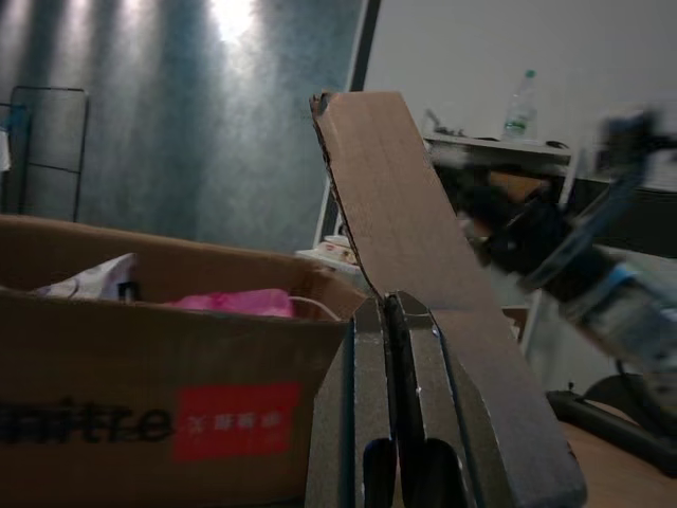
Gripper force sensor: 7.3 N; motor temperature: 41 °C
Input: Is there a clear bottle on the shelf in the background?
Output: Yes, a clear bottle with a green cap stands on the shelf.
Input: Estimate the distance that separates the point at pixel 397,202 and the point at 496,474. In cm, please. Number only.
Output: 9.1
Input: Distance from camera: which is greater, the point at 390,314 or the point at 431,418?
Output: point at 390,314
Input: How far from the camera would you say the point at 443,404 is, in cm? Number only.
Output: 7.0
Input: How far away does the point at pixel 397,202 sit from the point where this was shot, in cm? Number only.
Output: 13.9
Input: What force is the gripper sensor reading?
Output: 7.3 N
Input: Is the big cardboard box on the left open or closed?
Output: The cardboard box is open at the top.
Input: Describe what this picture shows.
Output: A gripper's jaws are at a cardboard flap beside an open cardboard box with a pink item inside, with a blurry robot arm and a shelf holding a clear bottle in the background.
